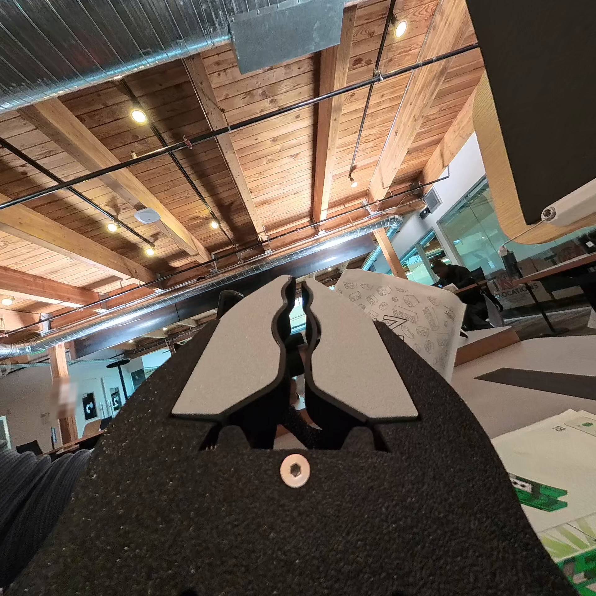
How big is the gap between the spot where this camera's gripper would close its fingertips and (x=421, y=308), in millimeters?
248

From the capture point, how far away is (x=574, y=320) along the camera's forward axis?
10.158 ft

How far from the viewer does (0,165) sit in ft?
7.926

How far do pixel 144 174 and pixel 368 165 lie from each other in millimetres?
3555

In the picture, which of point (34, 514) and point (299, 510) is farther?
point (34, 514)

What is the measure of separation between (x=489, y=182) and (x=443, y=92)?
4552 millimetres

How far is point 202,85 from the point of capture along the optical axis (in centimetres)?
204.9

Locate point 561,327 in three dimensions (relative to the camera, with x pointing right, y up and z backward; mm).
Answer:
(3103, -353, -2950)

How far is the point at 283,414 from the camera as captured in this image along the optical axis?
7.7 cm

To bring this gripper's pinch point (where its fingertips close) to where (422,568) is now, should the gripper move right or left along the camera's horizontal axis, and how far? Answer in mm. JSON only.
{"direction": "right", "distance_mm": 19}

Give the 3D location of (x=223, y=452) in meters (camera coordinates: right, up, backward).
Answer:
(-0.016, -0.032, -0.052)

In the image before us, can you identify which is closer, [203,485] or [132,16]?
[203,485]

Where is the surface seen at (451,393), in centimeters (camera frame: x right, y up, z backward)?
(4.2, -2.6, -6.9)

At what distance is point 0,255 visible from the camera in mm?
3442

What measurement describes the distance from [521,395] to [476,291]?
3.286 m

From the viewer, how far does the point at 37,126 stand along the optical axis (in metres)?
1.919

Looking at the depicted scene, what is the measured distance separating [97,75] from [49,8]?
277mm

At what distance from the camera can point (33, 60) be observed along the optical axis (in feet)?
4.119

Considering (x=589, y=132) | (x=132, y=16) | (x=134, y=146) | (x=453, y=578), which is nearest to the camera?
(x=453, y=578)

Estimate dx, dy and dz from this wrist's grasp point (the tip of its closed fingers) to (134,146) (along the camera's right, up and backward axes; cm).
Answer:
(-177.6, 162.8, -256.9)

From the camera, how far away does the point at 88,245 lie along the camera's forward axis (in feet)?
12.089

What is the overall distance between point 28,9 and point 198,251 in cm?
343.3

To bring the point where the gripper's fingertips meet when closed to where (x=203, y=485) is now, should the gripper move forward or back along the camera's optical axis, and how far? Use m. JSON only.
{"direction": "back", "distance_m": 0.096}

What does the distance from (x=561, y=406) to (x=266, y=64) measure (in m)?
2.180

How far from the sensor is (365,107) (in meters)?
3.239

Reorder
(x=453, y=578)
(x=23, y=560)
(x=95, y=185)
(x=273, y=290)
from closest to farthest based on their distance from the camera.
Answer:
1. (x=453, y=578)
2. (x=273, y=290)
3. (x=23, y=560)
4. (x=95, y=185)

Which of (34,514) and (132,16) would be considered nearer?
(34,514)
